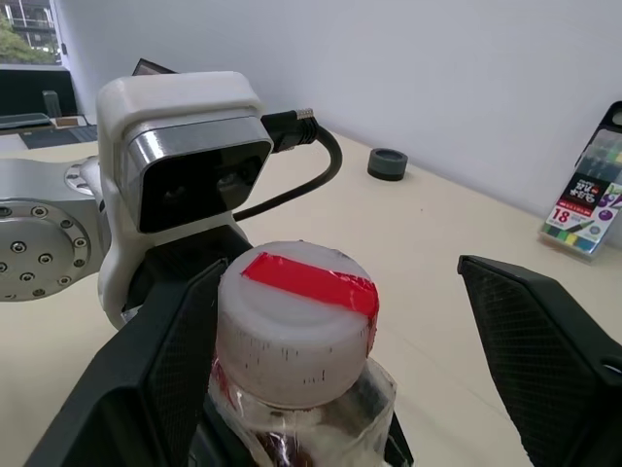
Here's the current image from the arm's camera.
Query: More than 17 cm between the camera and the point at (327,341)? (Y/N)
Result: N
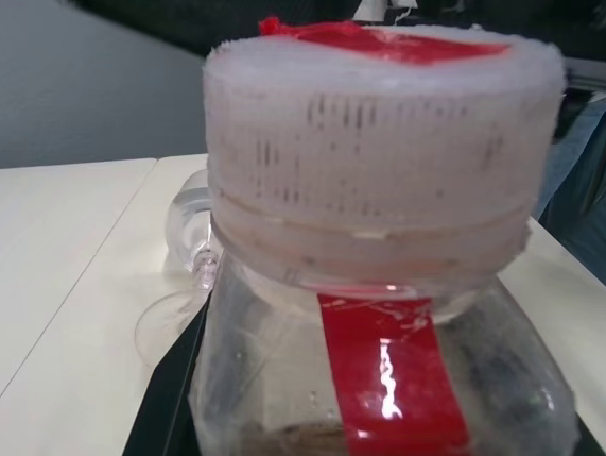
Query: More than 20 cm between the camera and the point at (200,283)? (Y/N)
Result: Y
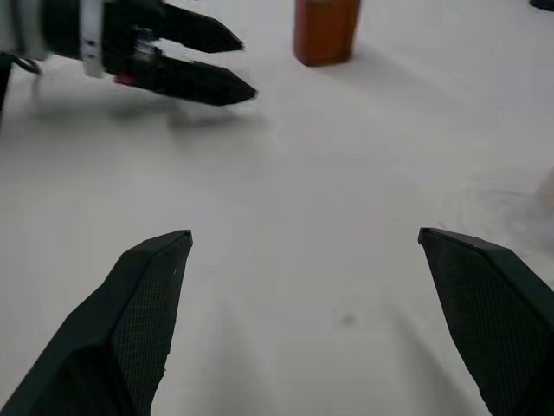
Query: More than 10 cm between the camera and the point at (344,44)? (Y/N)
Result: Y
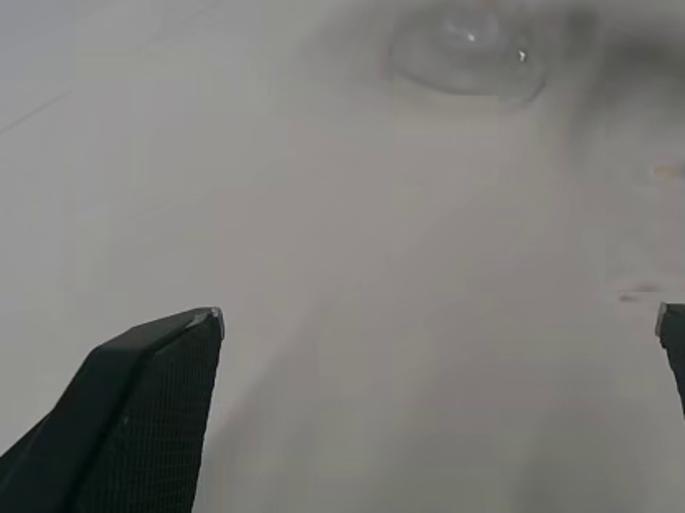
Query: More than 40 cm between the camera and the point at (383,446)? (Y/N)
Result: N
